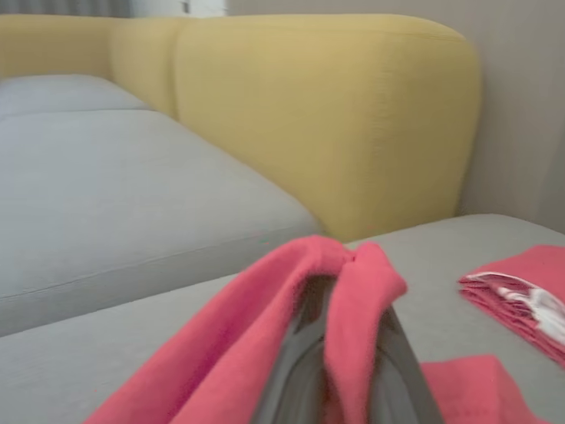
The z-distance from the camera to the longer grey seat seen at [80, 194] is 71 centimetres.
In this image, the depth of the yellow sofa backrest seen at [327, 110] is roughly 72 centimetres.
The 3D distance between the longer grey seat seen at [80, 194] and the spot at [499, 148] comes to 80 centimetres.
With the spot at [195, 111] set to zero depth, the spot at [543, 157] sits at -71 centimetres.
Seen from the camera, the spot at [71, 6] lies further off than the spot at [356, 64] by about 254 centimetres.
